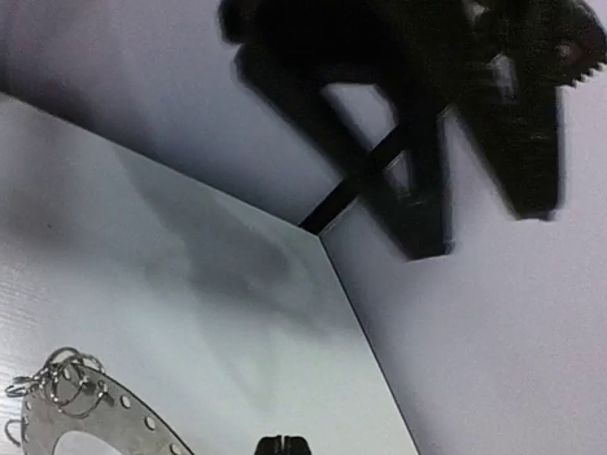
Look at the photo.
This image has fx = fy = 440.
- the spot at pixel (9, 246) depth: 33.7 cm
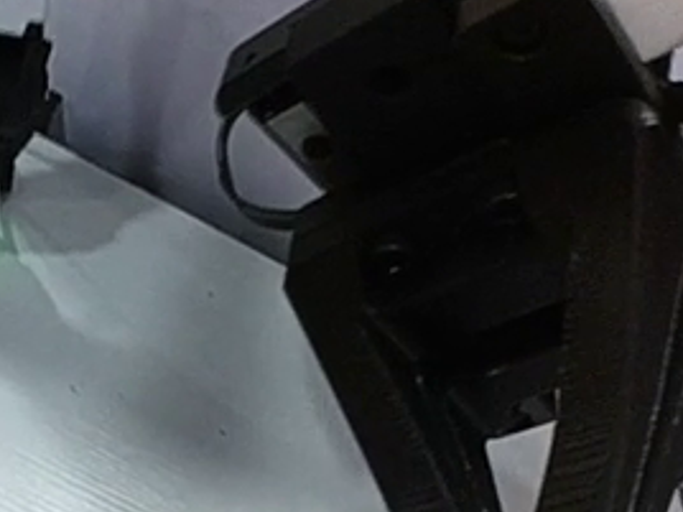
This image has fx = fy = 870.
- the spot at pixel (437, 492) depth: 11.6 cm
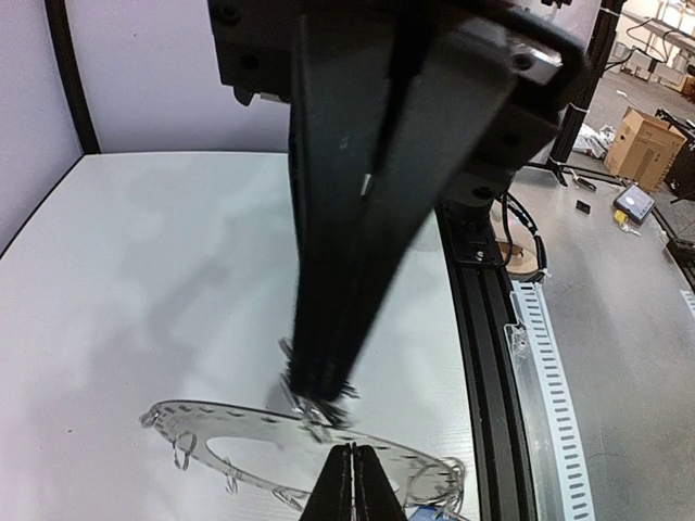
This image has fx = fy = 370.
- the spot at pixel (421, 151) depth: 6.4 cm
